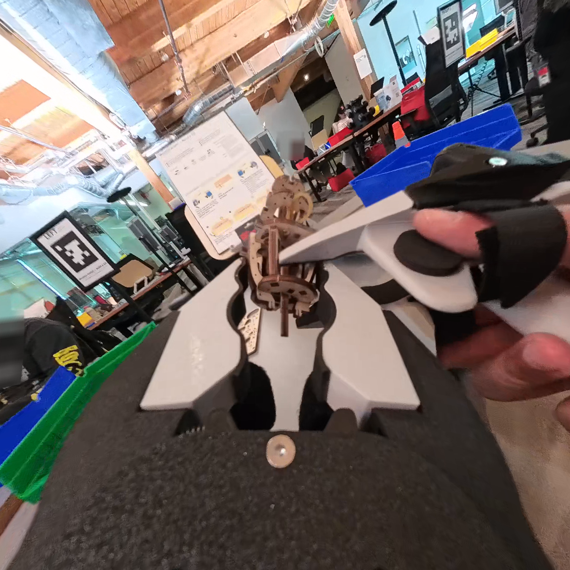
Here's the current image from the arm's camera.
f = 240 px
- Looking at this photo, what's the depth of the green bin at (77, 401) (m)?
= 0.538
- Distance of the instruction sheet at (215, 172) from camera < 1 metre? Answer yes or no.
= yes
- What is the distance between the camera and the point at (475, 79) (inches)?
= 142.7
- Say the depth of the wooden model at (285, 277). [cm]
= 11.3
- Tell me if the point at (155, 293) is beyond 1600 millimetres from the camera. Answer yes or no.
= yes
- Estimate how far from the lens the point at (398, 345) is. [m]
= 0.079
